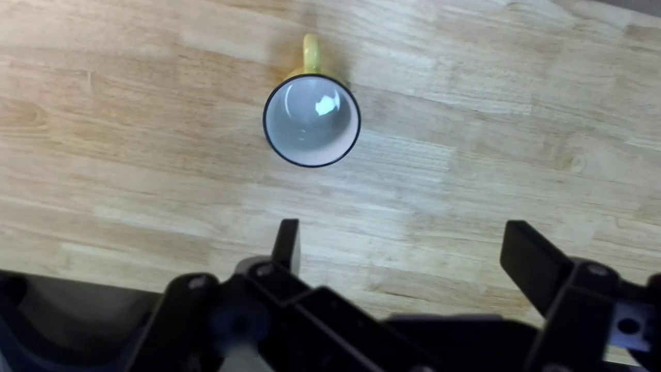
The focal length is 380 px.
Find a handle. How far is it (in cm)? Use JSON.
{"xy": [311, 42], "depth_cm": 35.8}
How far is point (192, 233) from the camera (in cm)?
53.2
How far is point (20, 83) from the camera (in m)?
0.432
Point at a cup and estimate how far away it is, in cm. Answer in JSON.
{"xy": [311, 119], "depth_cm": 45.1}
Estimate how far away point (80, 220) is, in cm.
51.9
